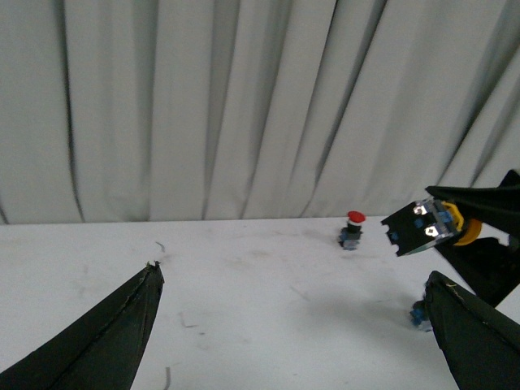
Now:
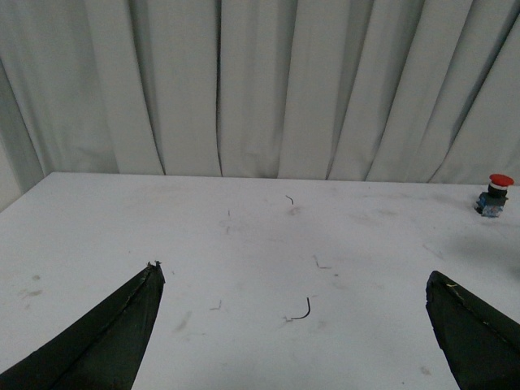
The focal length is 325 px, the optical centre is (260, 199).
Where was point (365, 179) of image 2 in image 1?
[241, 217]
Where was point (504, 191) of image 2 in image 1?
[359, 226]
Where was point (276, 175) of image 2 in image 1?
[148, 218]
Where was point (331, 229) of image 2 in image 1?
[202, 278]
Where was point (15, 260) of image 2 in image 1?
out of view
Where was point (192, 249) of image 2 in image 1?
[30, 323]
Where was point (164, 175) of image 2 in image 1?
[5, 225]
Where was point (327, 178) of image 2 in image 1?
[202, 218]
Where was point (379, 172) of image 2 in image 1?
[254, 210]
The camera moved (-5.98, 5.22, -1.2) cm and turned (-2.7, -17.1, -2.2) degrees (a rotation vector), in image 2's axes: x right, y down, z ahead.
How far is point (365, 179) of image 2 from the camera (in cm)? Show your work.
Match in image 1: (241, 217)
Lens distortion: small
Without the rotation = (241, 217) rotated by (2.7, 17.1, 2.2) degrees = (339, 203)
Disparity in x = 339 − 365 = -26 px
Pixels from centre = 339 − 260 = 79 px
Depth = (focal length × move right − pixels from centre × move ahead) ÷ disparity = (325 × (-5.98) − 79 × (-1.2)) ÷ (-26) = (-1943.5 − (-94.8)) ÷ (-26) = -1848.7 ÷ (-26) = 71.1 cm
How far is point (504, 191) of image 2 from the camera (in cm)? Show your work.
Match in image 1: (359, 226)
Lens distortion: small
Without the rotation = (359, 226) rotated by (2.7, 17.1, 2.2) degrees = (478, 220)
Disparity in y = 220 − 191 = 29 px
Pixels from centre = 220 − 199 = 21 px
Depth = (focal length × move down − pixels from centre × move ahead) ÷ disparity = (325 × 5.22 − 21 × (-1.2)) ÷ 29 = (1696.5 − (-25.2)) ÷ 29 = 1721.7 ÷ 29 = 59.4 cm
